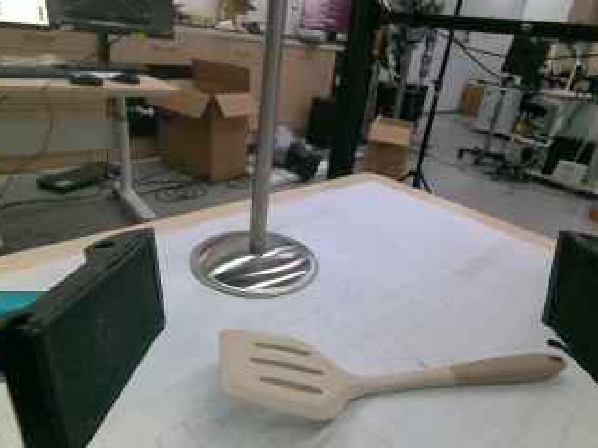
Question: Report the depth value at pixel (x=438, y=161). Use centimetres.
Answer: 356.5

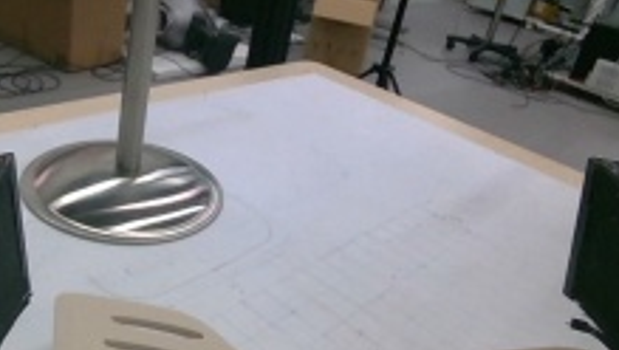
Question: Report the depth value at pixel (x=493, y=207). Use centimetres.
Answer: 56.3

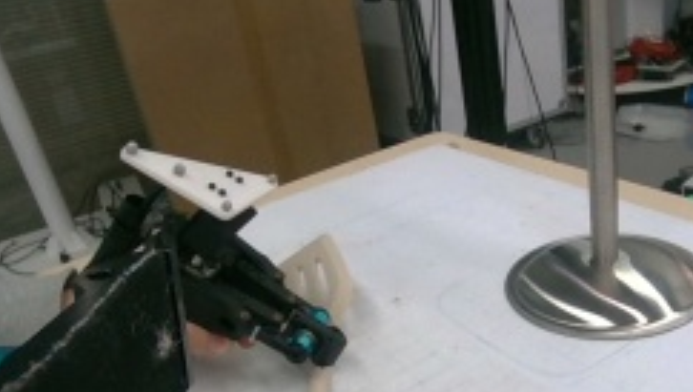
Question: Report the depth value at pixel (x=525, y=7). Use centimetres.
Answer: 236.9

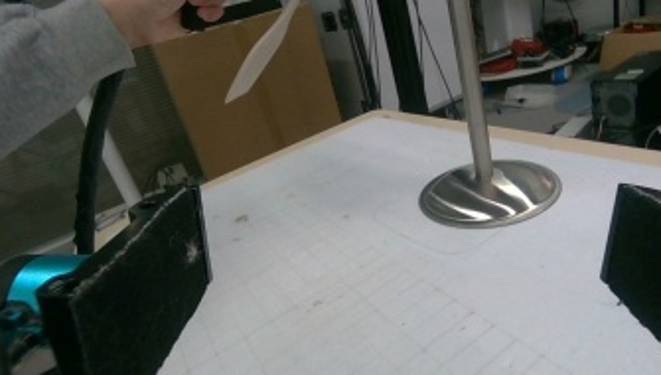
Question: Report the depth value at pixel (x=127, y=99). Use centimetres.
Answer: 277.8

